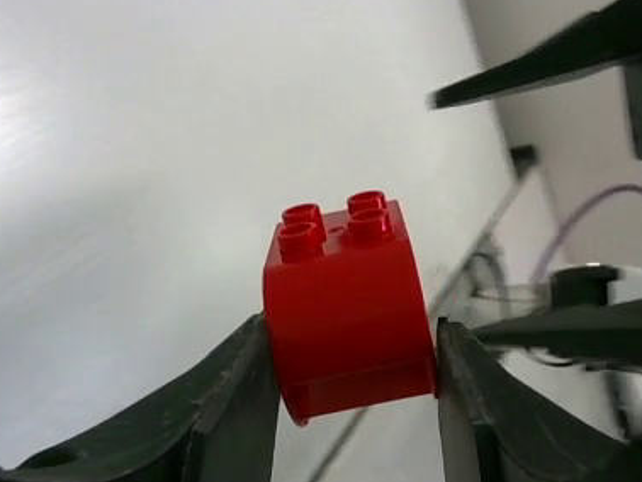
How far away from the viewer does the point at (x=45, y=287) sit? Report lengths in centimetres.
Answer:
33.9 cm.
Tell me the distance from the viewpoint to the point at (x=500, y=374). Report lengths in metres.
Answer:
0.103 m.
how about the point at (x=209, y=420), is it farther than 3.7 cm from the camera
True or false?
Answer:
True.
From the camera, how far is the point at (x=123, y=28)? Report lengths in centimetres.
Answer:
39.3 cm.
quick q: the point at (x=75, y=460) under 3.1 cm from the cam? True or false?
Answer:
False.
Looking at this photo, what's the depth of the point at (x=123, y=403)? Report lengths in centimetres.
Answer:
36.4 cm.
